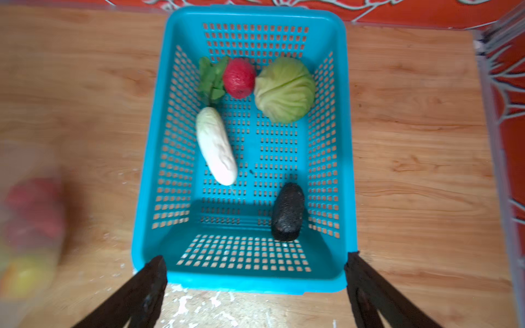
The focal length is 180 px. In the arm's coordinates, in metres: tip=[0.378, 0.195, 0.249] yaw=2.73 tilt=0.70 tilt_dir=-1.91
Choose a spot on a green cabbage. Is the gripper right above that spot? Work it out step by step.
Green cabbage: pixel (285, 83)
Going straight down, the gripper lands at: (263, 222)
Offset right in the image ≈ 0.038 m
Offset up in the image ≈ 0.191 m
Image right, in the arm's axes = (cos(yaw), sin(yaw)) = (cos(2.73), sin(2.73)) = (-0.916, 0.400)
Image up, in the arm's axes = (-sin(yaw), cos(yaw)) = (-0.400, -0.916)
Move = offset right × image right + offset up × image up = 0.038 × (-0.916, 0.400) + 0.191 × (-0.400, -0.916) = (-0.111, -0.160) m
New position = tip + move = (0.378, 0.195) + (-0.111, -0.160) = (0.267, 0.035) m
Length of the move = √((-0.111)² + (-0.160)²) = 0.195 m
Lined up (within 0.02 m)? 0.195 ≥ 0.02, so no
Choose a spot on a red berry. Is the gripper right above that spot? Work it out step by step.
Red berry: pixel (239, 74)
Going straight down, the gripper lands at: (263, 222)
Offset right in the image ≈ -0.035 m
Offset up in the image ≈ 0.227 m
Image right, in the arm's axes = (cos(yaw), sin(yaw)) = (cos(2.73), sin(2.73)) = (-0.916, 0.400)
Image up, in the arm's axes = (-sin(yaw), cos(yaw)) = (-0.400, -0.916)
Move = offset right × image right + offset up × image up = -0.035 × (-0.916, 0.400) + 0.227 × (-0.400, -0.916) = (-0.059, -0.222) m
New position = tip + move = (0.378, 0.195) + (-0.059, -0.222) = (0.319, -0.027) m
Length of the move = √((-0.059)² + (-0.222)²) = 0.230 m
Lined up (within 0.02 m)? 0.230 ≥ 0.02, so no
